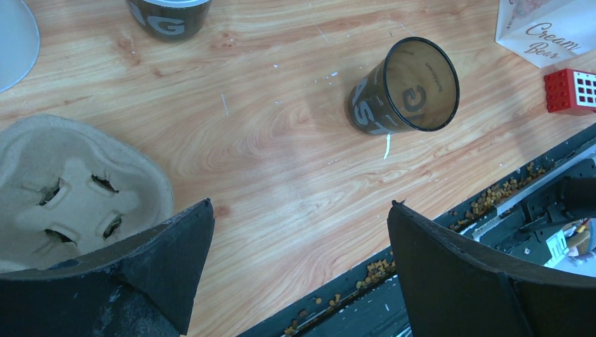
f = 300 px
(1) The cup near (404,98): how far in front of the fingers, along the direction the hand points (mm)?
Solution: about 205 millimeters
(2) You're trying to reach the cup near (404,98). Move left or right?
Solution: right
